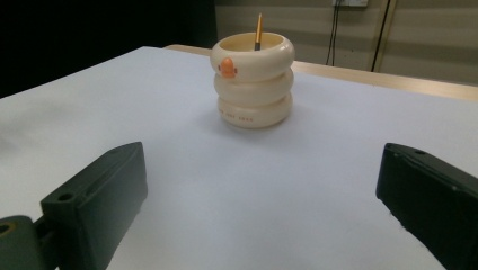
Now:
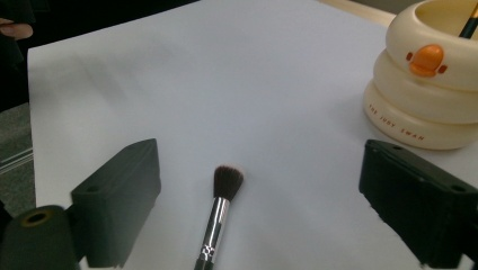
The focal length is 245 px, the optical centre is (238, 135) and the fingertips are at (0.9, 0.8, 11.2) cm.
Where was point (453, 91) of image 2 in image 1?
[252, 83]
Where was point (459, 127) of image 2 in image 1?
[271, 106]
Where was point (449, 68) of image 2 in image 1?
[239, 69]
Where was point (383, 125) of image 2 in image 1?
[230, 119]
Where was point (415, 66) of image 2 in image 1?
[224, 73]
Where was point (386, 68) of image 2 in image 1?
[218, 81]
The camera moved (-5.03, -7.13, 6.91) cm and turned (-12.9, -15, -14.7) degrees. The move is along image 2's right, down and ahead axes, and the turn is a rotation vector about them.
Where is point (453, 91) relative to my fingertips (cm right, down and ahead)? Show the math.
Same point in image 1: (252, 83)
Lens distortion: small
Corrected for the turn = (252, 83) rotated by (12.9, 15, 14.7) degrees = (345, 32)
Shift in x = 345 - 453 = -108 px
Pixels from centre = 345 - 238 = 107 px
Depth = (focal length · move right - pixels from centre · move ahead) / shift = (245 · (-5.03) - 107 · 6.91) / (-108) = (-1232.35 - 739.37) / (-108) = -1971.72 / (-108) = 18.3 cm
Right of the camera ≈ 16.3 cm
Down from the camera ≈ -3.3 cm
Offset = (right, down, depth) - fingertips = (16.3, -3.3, 18.3) - (0.9, 0.8, 11.2) = (15.4, -4.1, 7.1) cm
Would the fingertips close on that exact spot? no
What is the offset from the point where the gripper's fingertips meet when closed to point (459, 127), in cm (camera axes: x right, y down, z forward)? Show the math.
Same point in image 1: (271, 106)
Lens distortion: small
Corrected for the turn = (271, 106) rotated by (12.9, 15, 14.7) degrees = (359, 63)
Shift in x = 359 - 459 = -100 px
Pixels from centre = 359 - 238 = 121 px
Depth = (focal length · move right - pixels from centre · move ahead) / shift = (245 · (-5.03) - 121 · 6.91) / (-100) = (-1232.35 - 836.11) / (-100) = -2068.46 / (-100) = 20.7 cm
Right of the camera ≈ 18.9 cm
Down from the camera ≈ -0.7 cm
Offset = (right, down, depth) - fingertips = (18.9, -0.7, 20.7) - (0.9, 0.8, 11.2) = (18.0, -1.5, 9.5) cm
Would the fingertips close on that exact spot? no
